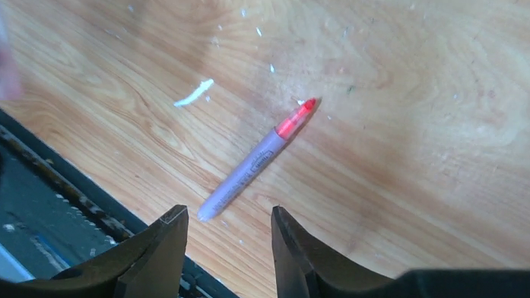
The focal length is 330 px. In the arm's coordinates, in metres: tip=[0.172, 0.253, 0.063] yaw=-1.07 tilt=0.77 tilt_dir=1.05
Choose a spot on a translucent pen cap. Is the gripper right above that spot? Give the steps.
Translucent pen cap: pixel (291, 124)
Where the gripper would land: (273, 185)
Error right in the image ≈ 0.013 m
Error up in the image ≈ 0.038 m
Image right, in the arm's axes = (cos(yaw), sin(yaw)) = (cos(-1.07), sin(-1.07)) = (0.480, -0.877)
Image up, in the arm's axes = (-sin(yaw), cos(yaw)) = (0.877, 0.480)
Move = error right × image right + error up × image up = 0.013 × (0.480, -0.877) + 0.038 × (0.877, 0.480) = (0.040, 0.007) m
Goal = tip + move = (0.172, 0.253) + (0.040, 0.007) = (0.212, 0.260) m
Distance to move = √(0.040² + 0.007²) = 0.041 m
Lined up (within 0.02 m)? 0.041 ≥ 0.02, so no
